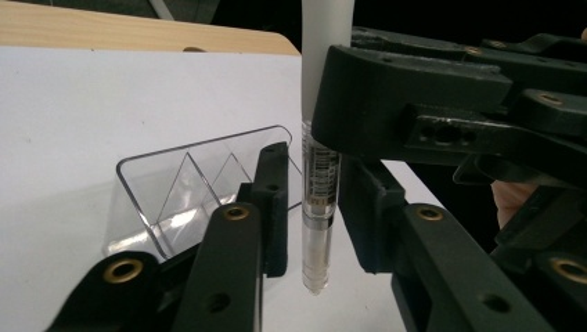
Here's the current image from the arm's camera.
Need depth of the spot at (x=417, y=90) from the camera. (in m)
approximately 0.065 m

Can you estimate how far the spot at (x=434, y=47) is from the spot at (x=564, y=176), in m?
approximately 0.055 m

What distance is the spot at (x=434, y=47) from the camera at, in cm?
approximately 9.8 cm

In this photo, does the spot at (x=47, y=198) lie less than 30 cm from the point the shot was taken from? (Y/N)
Y

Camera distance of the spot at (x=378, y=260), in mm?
approximately 79 mm

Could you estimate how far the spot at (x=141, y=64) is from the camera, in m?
approximately 0.344 m

